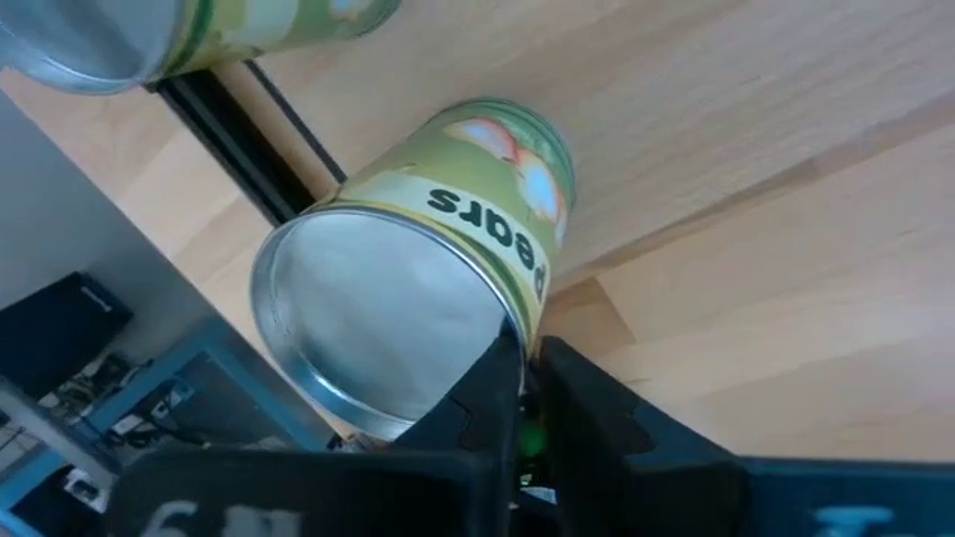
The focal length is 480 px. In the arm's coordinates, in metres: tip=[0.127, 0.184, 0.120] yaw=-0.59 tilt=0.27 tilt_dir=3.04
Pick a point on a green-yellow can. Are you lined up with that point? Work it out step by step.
Green-yellow can: pixel (433, 284)
Spot straight below the gripper: (565, 215)
Error right in the image ≈ -0.024 m
Error up in the image ≈ 0.012 m (measured in the arm's xy plane; from this camera angle, the point appears below the landing spot)
Image right, in the arm's axes = (cos(yaw), sin(yaw)) = (cos(-0.59), sin(-0.59)) = (0.831, -0.556)
Image up, in the arm's axes = (-sin(yaw), cos(yaw)) = (0.556, 0.831)
Move = error right × image right + error up × image up = -0.024 × (0.831, -0.556) + 0.012 × (0.556, 0.831) = (-0.013, 0.023) m
Target = tip + move = (0.127, 0.184) + (-0.013, 0.023) = (0.114, 0.207) m
Distance to move = √((-0.013)² + 0.023²) = 0.026 m
Lined up (within 0.02 m)? 0.026 ≥ 0.02, so no
